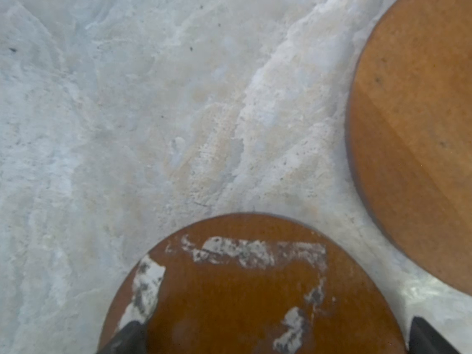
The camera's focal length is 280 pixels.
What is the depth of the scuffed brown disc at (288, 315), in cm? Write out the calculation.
True span ≈ 7.9 cm
Opposite edges: (153, 317), (392, 315)
Apparent span = √((392 − 153)² + (317 − 315)²) = 239 px
Distance = focal length × true span ÷ apparent span = 280 × 7.9 ÷ 239 = 9.3 cm
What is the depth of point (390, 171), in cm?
9.5
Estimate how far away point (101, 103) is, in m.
0.118
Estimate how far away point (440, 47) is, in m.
0.096
